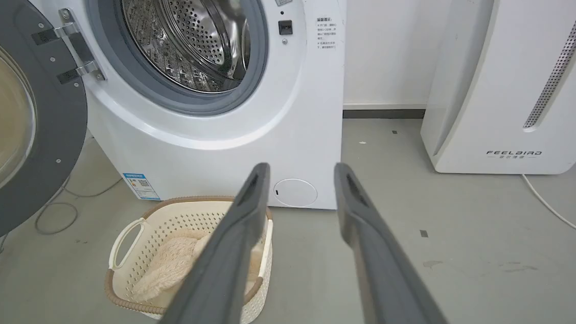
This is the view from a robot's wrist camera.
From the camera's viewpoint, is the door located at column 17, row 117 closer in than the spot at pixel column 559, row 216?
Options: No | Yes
Yes
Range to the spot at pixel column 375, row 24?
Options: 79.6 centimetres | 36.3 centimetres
79.6 centimetres
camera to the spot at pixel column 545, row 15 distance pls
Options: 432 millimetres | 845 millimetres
432 millimetres
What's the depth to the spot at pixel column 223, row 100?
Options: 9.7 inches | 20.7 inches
20.7 inches
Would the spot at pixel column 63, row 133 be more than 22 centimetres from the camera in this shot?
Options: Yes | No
Yes
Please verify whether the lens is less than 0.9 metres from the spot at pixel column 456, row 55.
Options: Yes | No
Yes
